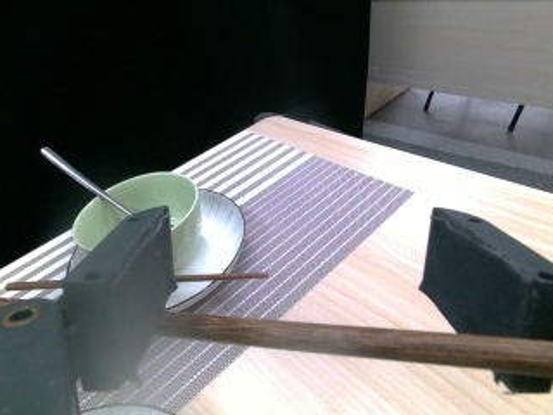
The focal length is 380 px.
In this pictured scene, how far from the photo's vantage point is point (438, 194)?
1.349 feet

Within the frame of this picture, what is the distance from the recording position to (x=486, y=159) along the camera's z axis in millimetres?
1547

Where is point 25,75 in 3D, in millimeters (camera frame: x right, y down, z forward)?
(-618, -325, 898)

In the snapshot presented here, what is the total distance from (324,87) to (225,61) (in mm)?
442

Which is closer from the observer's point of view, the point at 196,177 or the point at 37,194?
the point at 196,177

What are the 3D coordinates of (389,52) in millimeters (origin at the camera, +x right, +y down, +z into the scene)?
(489, -671, 1632)

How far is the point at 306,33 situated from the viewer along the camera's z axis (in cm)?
145.0

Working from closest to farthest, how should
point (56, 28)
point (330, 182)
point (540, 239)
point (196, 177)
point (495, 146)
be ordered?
1. point (540, 239)
2. point (330, 182)
3. point (196, 177)
4. point (56, 28)
5. point (495, 146)

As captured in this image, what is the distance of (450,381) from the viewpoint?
0.257 m

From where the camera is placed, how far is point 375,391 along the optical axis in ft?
0.850

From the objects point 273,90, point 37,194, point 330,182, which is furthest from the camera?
point 273,90

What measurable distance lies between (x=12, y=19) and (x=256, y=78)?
0.776 meters

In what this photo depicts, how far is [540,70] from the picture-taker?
4.139ft

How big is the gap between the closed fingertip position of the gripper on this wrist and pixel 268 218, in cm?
31.3

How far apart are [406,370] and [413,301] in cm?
6.2

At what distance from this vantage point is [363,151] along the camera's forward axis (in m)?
0.505

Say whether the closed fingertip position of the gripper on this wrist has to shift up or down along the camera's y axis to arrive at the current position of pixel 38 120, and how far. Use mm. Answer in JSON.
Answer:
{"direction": "up", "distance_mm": 233}

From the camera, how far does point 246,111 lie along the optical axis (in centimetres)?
143.4

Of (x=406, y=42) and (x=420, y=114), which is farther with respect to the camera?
(x=420, y=114)

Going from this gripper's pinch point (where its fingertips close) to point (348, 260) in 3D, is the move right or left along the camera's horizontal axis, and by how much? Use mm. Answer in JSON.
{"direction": "right", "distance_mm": 62}

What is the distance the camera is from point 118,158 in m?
1.144

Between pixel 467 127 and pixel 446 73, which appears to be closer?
pixel 446 73

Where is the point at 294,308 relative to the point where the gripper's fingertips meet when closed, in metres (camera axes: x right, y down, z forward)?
(0.009, 0.081, 0.211)

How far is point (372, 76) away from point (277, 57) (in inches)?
22.21

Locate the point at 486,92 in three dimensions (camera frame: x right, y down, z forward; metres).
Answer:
(0.792, -0.434, 1.428)

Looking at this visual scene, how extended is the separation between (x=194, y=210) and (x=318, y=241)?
13.0 centimetres

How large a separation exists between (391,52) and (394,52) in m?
0.015
